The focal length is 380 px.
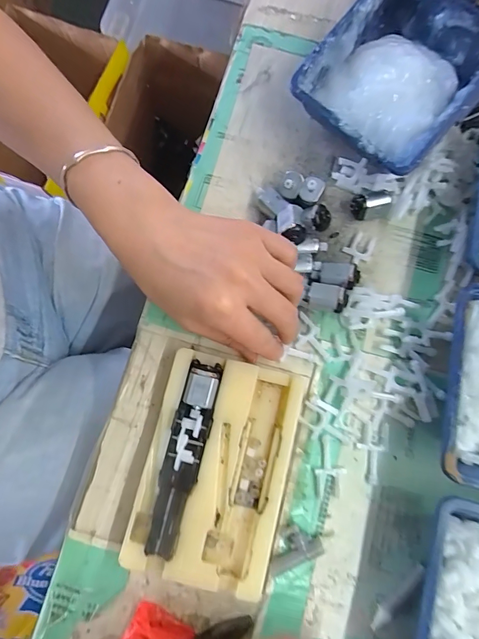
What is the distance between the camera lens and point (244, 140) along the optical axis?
1.009 ft

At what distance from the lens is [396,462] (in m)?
0.263

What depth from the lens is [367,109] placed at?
27.5cm

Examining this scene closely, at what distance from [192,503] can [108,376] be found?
0.147 metres

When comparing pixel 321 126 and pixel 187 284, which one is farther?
pixel 321 126

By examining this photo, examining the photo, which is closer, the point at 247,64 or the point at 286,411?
the point at 286,411

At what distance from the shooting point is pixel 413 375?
26.6 cm

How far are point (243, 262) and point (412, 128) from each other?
6.67 inches

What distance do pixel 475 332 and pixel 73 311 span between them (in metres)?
0.350

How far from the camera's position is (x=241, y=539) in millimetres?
238

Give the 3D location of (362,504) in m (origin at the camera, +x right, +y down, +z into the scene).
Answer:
(0.084, 0.126, 0.256)

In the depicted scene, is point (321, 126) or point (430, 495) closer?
point (430, 495)

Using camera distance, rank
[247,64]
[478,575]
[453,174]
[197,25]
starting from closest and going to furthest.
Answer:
[478,575], [453,174], [247,64], [197,25]

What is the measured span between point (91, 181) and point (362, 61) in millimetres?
218

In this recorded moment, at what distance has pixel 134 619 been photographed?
23.6 centimetres

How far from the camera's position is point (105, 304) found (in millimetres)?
384

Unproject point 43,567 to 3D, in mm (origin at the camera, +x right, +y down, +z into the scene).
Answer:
(-353, 446, 680)

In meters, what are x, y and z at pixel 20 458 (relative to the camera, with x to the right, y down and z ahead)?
(-0.168, 0.106, 0.289)

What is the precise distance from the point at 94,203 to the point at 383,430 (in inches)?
9.61

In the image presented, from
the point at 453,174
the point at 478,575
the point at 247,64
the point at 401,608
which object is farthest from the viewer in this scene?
the point at 247,64

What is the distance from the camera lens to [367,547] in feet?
0.822

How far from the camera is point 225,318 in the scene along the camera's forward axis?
0.691ft

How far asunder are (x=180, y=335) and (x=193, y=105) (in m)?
0.662
